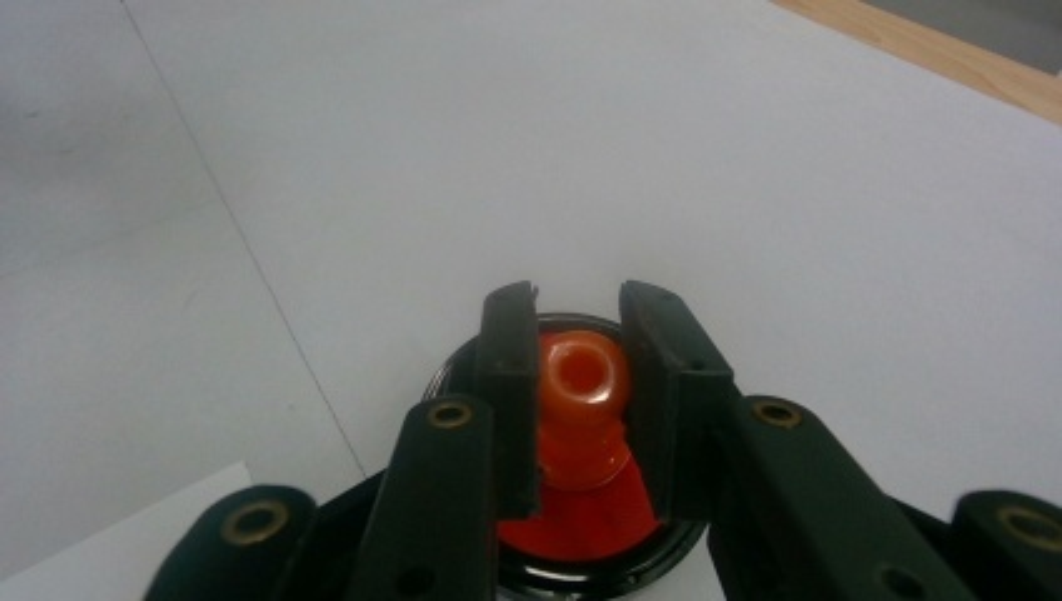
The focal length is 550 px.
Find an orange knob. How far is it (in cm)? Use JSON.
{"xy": [584, 381], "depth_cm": 9.3}
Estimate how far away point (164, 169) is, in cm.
20.1
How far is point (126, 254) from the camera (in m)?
0.174
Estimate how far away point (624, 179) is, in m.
0.201
